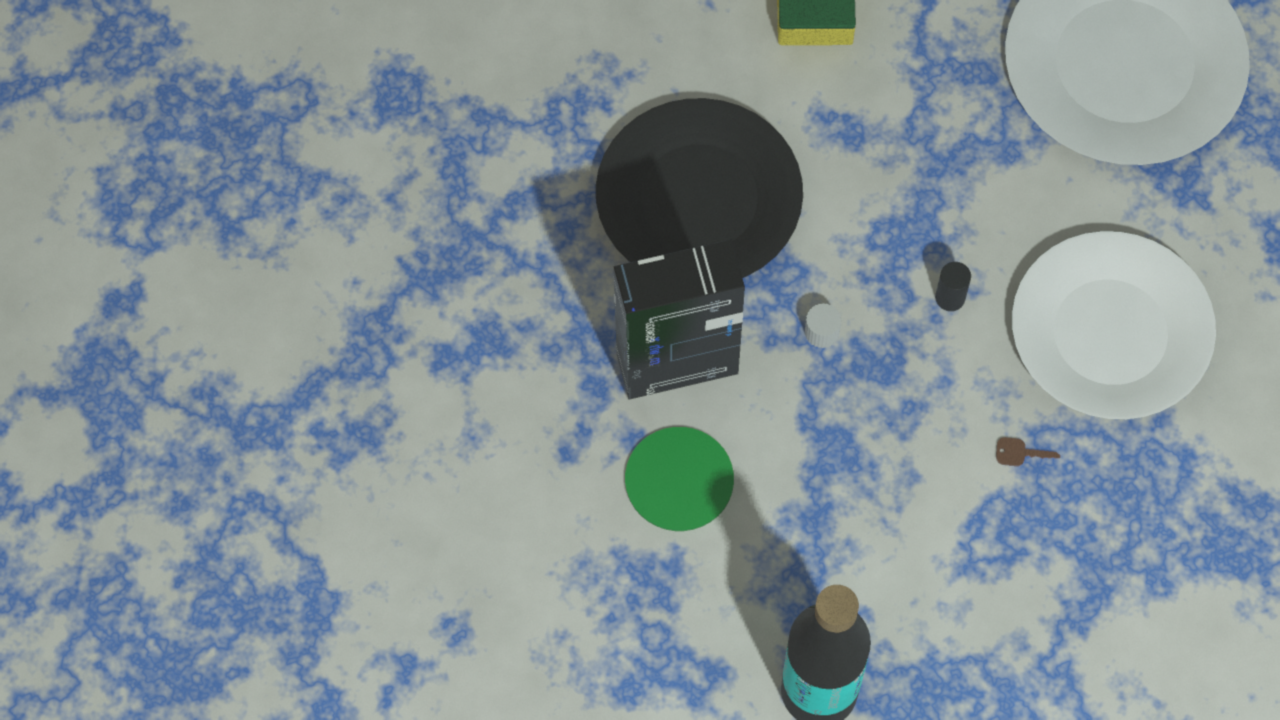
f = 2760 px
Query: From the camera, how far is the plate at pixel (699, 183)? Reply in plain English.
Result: The z-distance from the camera to the plate at pixel (699, 183) is 2.30 m.
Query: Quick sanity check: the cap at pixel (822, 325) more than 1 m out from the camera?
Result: yep
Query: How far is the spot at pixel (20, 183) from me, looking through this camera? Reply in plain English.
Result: The spot at pixel (20, 183) lies at roughly 2.30 m from the camera.
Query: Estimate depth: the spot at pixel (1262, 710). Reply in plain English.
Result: In camera coordinates, the spot at pixel (1262, 710) has a depth of 2.13 m.
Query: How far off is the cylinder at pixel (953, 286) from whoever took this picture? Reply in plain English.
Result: The camera sees the cylinder at pixel (953, 286) at a depth of 2.21 m.
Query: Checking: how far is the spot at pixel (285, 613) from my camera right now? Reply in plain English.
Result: In camera coordinates, the spot at pixel (285, 613) has a depth of 2.16 m.
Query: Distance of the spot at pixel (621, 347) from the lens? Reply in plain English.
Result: Relative to the camera, the spot at pixel (621, 347) sits at a depth of 2.18 m.
